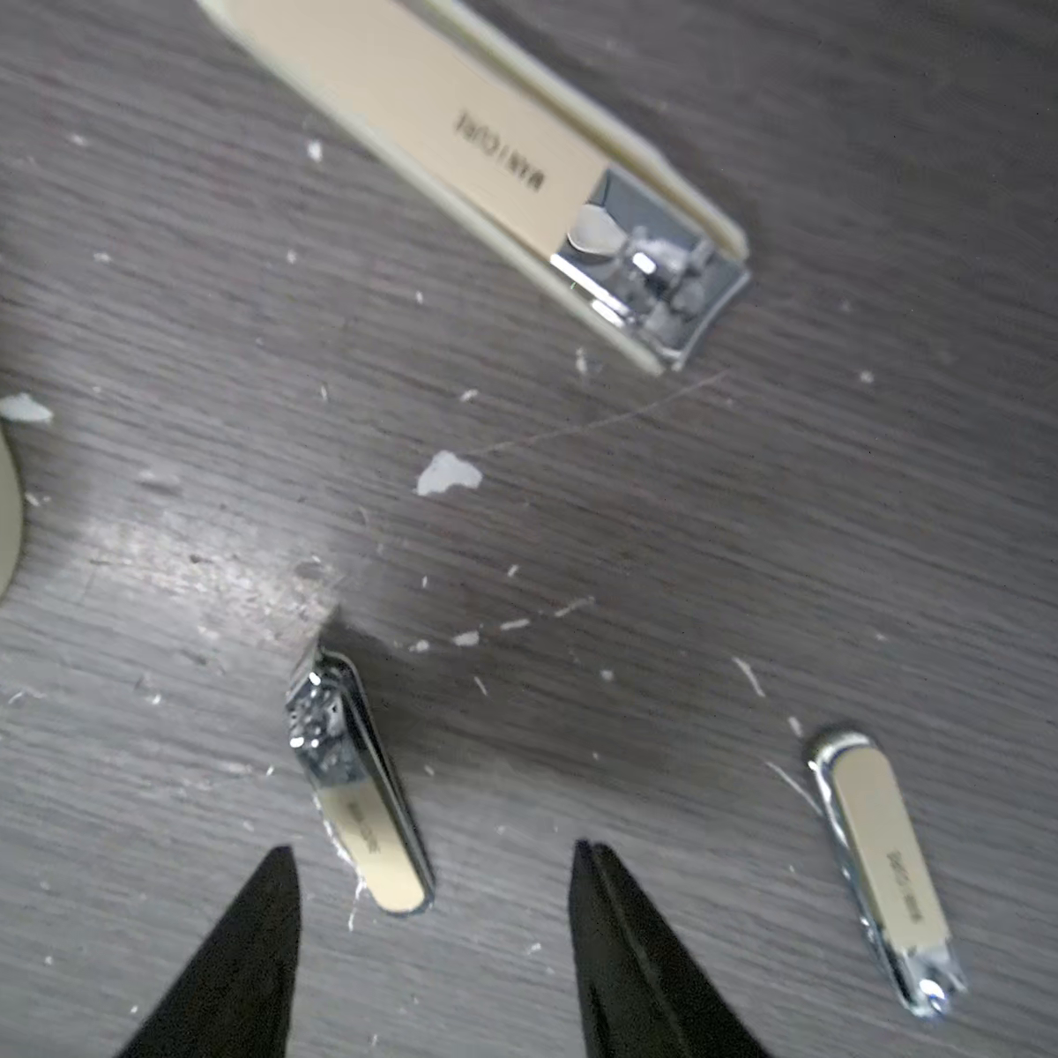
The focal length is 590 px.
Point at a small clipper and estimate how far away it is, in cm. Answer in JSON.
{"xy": [356, 788], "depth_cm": 11.4}
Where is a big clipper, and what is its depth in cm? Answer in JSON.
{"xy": [495, 173], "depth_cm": 7.8}
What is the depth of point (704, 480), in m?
0.098
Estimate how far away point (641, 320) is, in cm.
8.1
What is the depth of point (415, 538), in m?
0.103
